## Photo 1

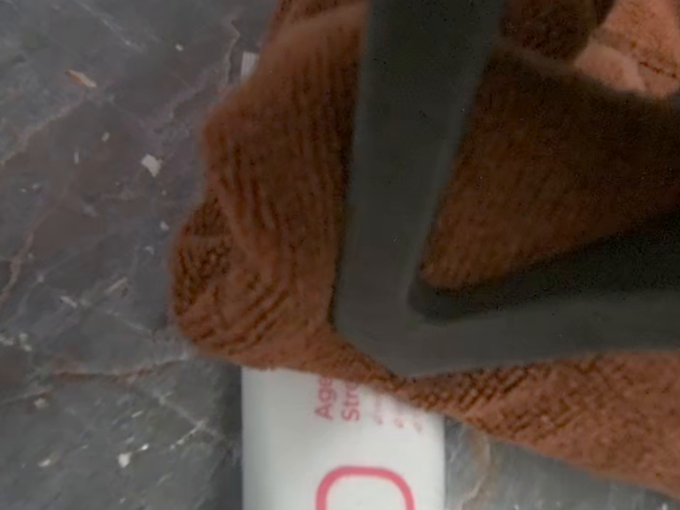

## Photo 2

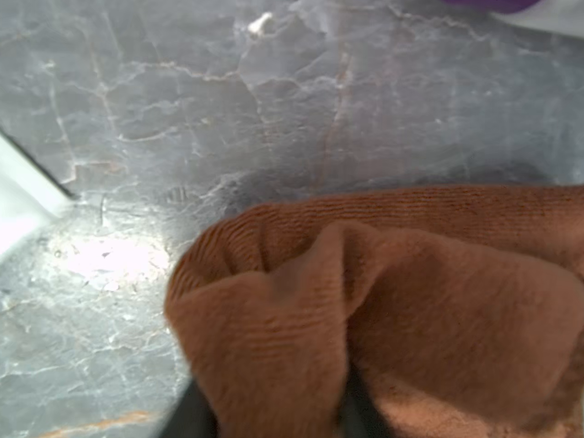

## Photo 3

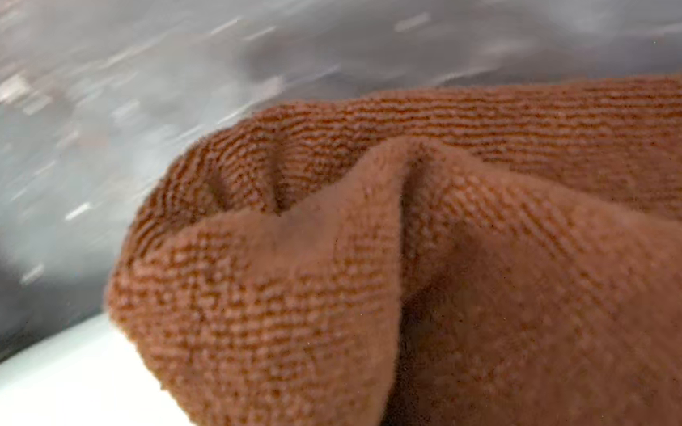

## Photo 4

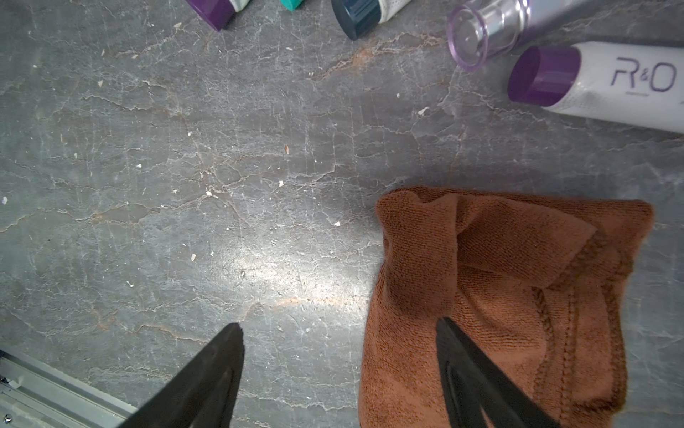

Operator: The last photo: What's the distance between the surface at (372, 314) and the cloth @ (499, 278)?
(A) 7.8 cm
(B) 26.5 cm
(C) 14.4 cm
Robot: (A) 7.8 cm
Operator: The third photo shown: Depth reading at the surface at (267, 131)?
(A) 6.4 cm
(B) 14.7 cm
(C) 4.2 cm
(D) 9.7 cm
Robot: (D) 9.7 cm
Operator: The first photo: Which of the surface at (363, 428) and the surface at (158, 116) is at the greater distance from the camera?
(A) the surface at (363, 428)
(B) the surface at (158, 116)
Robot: (B) the surface at (158, 116)
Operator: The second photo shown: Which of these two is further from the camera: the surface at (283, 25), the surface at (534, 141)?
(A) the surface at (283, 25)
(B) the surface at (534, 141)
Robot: (B) the surface at (534, 141)
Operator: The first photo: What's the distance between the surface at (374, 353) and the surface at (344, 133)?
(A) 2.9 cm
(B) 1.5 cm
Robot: (A) 2.9 cm
